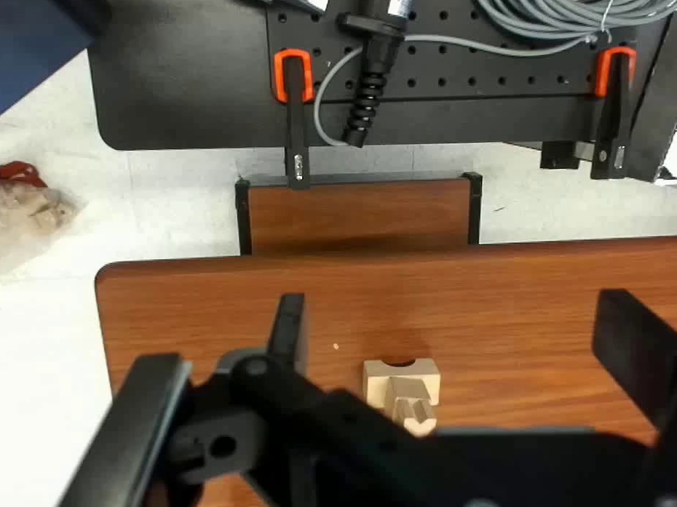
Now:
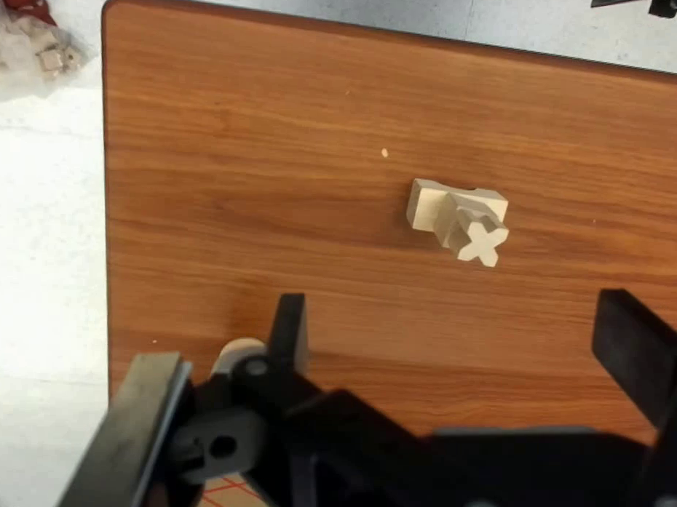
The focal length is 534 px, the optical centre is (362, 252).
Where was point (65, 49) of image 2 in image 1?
[56, 206]
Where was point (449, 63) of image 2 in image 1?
[375, 273]
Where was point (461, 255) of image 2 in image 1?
hidden
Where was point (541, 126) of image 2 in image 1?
[458, 304]
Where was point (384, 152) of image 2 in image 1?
[335, 345]
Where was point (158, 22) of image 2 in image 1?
[140, 286]
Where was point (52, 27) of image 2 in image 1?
[43, 189]
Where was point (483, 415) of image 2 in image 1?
out of view
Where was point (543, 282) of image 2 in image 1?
[488, 419]
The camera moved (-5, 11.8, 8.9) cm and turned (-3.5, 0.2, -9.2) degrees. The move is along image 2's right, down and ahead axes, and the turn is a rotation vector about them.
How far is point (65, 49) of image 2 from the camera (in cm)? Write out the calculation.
Same point in image 1: (56, 206)
Lens distortion: small
Without the rotation = (56, 206) rotated by (3.5, -0.2, 9.2) degrees = (65, 124)
Shift in y = 124 - 49 = 75 px
Pixels from centre = 124 - 252 = -128 px
Depth = (focal length · move down - pixels from centre · move ahead) / shift = (534 · 11.8 - (-128) · 8.9) / 75 = (6301.2 - (-1139.2)) / 75 = 7440.4 / 75 = 99.2 cm
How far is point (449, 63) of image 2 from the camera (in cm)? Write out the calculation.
Same point in image 1: (375, 273)
Lens distortion: small
Without the rotation = (375, 273) rotated by (3.5, -0.2, 9.2) degrees = (372, 242)
Shift in y = 242 - 63 = 179 px
Pixels from centre = 242 - 252 = -10 px
Depth = (focal length · move down - pixels from centre · move ahead) / shift = (534 · 11.8 - (-10) · 8.9) / 179 = (6301.2 - (-89)) / 179 = 6390.2 / 179 = 35.7 cm
